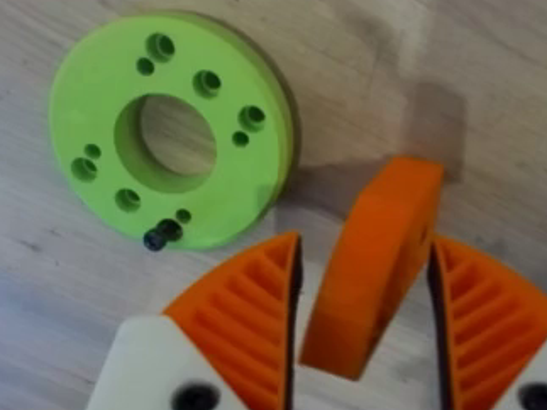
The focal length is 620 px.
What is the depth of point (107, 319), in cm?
29.5
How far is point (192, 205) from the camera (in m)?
0.24
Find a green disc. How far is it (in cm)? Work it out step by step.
Location: (166, 55)
Endpoints: (51, 131), (292, 131)
Span in the image = 292 − 51 = 241 px
Real span ≈ 9.2 cm
Distance = focal length × real span / span in the image = 620 × 9.2 / 241 = 23.7 cm
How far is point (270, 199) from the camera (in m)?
0.24
